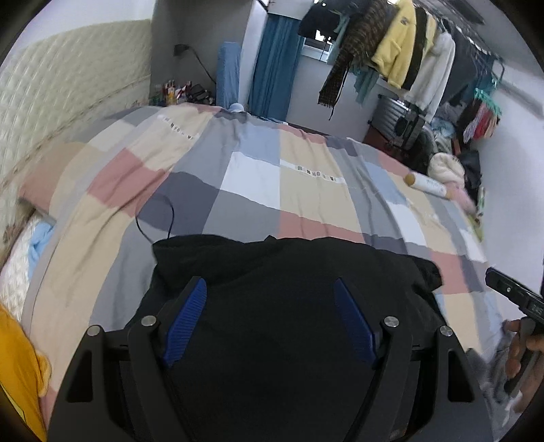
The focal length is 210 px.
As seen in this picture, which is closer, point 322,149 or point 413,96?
point 322,149

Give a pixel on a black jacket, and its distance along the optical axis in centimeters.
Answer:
(289, 272), 21.7 centimeters

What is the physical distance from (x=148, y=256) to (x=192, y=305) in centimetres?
32.2

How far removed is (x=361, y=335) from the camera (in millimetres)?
70

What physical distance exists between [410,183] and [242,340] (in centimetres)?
96.2

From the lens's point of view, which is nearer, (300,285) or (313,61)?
(300,285)

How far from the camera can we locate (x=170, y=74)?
3.224 feet

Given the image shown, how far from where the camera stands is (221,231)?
449mm

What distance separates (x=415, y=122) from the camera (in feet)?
4.601

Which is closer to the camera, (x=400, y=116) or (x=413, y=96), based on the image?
(x=413, y=96)

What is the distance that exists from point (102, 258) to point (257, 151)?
1.833ft

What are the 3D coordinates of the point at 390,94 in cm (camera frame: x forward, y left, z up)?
(168.6, -132.5, 142.5)

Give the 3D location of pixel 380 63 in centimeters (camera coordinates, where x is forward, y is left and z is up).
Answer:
(81.8, -64.9, 93.9)

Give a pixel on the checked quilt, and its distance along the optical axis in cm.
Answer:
(272, 177), 60.9 cm

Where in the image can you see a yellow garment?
[17, 374]

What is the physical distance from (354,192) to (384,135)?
158.5cm

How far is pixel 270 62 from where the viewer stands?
60.11 inches

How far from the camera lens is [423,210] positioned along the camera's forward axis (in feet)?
2.293

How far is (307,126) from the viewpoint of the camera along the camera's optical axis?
7.092 ft

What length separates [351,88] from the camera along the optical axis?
1.759 metres
